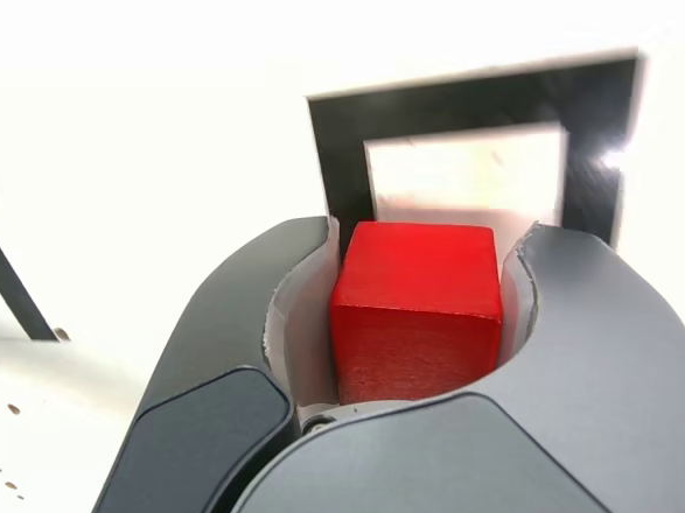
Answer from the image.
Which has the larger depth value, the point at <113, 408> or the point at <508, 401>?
the point at <113, 408>

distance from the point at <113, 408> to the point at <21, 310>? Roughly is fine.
78 millimetres

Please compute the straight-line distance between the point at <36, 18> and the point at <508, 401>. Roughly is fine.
189 millimetres

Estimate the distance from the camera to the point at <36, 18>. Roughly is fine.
156 millimetres

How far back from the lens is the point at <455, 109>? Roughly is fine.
143 millimetres

